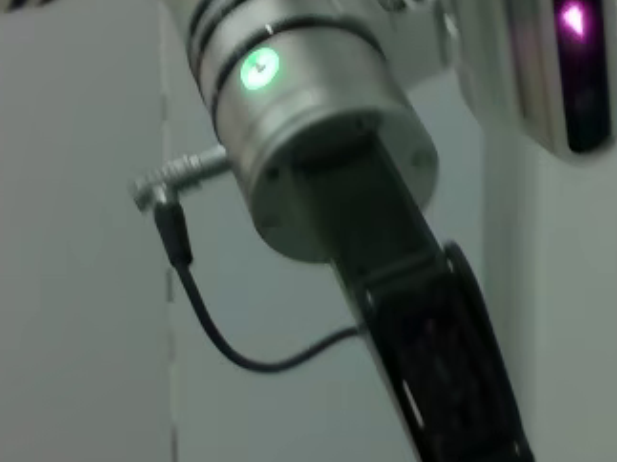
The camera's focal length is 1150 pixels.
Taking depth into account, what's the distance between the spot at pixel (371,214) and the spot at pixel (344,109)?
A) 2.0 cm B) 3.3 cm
B
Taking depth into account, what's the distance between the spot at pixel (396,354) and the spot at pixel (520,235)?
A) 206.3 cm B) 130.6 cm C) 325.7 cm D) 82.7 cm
D
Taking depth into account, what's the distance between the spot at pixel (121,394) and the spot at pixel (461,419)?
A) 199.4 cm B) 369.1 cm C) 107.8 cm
C
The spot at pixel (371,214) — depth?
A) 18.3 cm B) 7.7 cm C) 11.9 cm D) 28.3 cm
D
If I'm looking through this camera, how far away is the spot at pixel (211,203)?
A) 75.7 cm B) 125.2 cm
B
